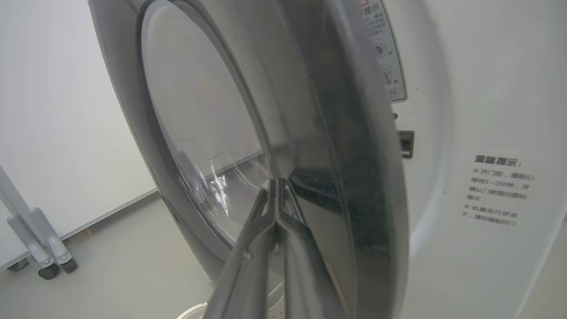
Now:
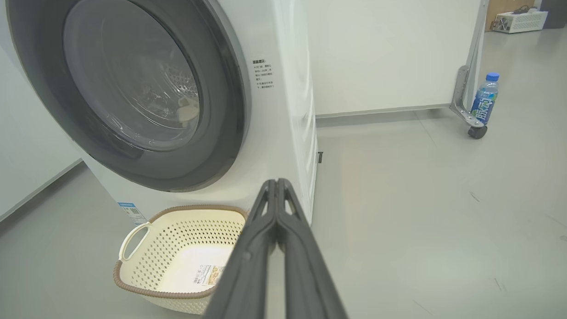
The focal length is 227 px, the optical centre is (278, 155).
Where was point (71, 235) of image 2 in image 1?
[145, 255]
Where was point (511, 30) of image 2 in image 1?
out of view
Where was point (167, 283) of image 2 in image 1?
out of view
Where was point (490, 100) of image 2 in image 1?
out of view
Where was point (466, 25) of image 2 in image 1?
out of view
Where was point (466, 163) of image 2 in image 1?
out of view
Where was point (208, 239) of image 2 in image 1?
out of view
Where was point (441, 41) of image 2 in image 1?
out of view
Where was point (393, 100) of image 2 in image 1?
out of view
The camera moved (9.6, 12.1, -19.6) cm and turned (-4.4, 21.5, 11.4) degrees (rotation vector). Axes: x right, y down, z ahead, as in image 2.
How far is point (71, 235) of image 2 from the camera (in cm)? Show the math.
Same point in image 1: (145, 255)
Lens distortion: too large to triangulate
Depth ≈ 81.2 cm
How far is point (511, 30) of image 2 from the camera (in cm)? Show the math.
Same point in image 1: out of view, so can't triangulate
Depth ≈ 190.7 cm
